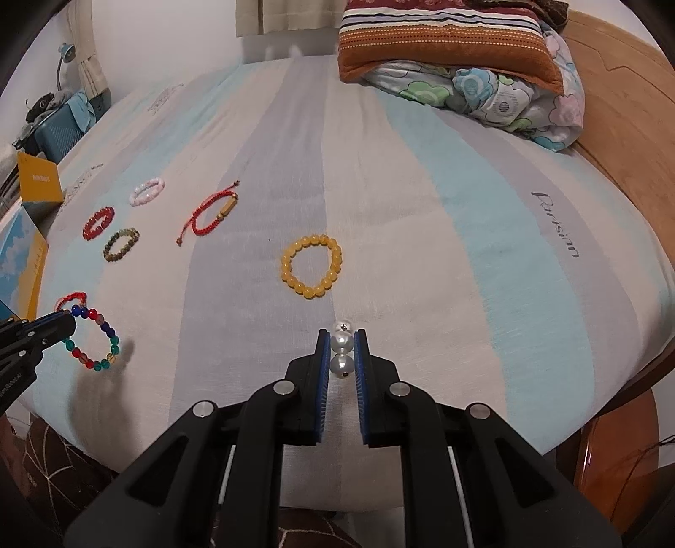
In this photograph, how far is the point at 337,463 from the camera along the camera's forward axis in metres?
0.157

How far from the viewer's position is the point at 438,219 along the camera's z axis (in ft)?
0.973

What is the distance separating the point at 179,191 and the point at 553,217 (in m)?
0.586

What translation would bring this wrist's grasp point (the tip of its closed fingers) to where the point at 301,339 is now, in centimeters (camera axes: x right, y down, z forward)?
(-3.8, 1.8, 8.4)

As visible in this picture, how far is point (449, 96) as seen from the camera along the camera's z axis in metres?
0.571

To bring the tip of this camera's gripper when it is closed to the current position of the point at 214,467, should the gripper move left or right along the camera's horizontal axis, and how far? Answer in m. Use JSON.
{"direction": "left", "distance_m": 0.036}

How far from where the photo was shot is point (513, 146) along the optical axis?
471 millimetres

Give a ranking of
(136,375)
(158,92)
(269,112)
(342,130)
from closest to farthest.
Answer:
1. (136,375)
2. (342,130)
3. (269,112)
4. (158,92)

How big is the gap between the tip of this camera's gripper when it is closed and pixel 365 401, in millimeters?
57

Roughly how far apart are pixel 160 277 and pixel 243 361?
14.1cm

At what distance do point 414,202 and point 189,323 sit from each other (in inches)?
11.40

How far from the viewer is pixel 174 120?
1.756ft

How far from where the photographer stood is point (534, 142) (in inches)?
21.04

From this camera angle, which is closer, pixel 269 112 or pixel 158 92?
pixel 269 112

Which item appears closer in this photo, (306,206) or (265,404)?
(265,404)

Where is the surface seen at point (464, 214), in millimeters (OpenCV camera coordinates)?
(155, -78, 304)

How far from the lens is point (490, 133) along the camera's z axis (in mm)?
511

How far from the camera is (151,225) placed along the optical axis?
27.7cm

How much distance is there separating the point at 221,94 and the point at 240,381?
0.869 m

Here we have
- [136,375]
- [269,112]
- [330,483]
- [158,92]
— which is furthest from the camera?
[158,92]

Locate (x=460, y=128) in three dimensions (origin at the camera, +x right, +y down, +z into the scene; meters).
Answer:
(0.277, -0.351, 0.507)

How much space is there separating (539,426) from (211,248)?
1.256 feet

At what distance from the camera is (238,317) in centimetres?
22.0

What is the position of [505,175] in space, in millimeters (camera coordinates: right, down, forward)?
(284, -176, 374)

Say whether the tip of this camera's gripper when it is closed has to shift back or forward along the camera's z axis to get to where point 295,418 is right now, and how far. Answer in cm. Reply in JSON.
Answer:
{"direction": "back", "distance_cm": 6.4}

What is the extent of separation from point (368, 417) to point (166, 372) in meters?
0.209

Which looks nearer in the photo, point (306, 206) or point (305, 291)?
point (305, 291)
